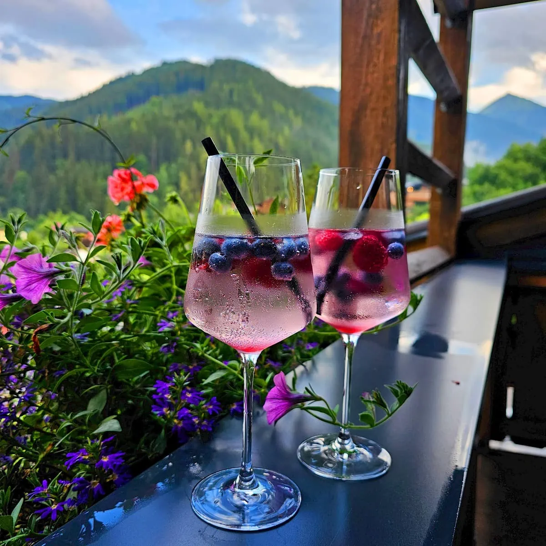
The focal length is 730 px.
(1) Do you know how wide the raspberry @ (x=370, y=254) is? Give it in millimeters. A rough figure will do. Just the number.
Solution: 25
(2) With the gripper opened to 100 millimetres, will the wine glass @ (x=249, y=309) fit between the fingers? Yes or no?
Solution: yes
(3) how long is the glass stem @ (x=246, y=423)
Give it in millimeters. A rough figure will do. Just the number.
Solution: 89
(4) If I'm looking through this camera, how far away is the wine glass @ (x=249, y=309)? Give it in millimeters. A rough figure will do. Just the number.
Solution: 447
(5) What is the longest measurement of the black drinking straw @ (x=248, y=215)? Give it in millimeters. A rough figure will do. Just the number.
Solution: 130
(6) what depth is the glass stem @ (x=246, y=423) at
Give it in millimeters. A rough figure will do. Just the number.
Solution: 477
